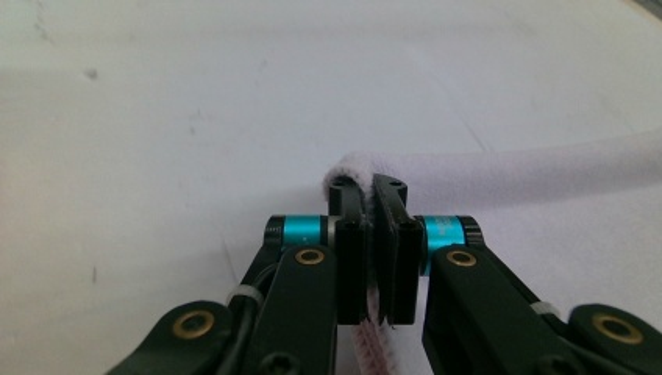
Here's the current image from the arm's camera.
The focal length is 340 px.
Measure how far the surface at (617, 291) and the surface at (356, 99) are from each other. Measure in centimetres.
15.7 centimetres

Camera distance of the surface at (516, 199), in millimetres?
174 millimetres

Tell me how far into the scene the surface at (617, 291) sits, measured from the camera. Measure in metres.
0.155 metres

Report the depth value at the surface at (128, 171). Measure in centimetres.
13.7 centimetres

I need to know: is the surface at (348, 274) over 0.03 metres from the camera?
Yes

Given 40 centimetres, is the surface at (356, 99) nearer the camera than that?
Yes

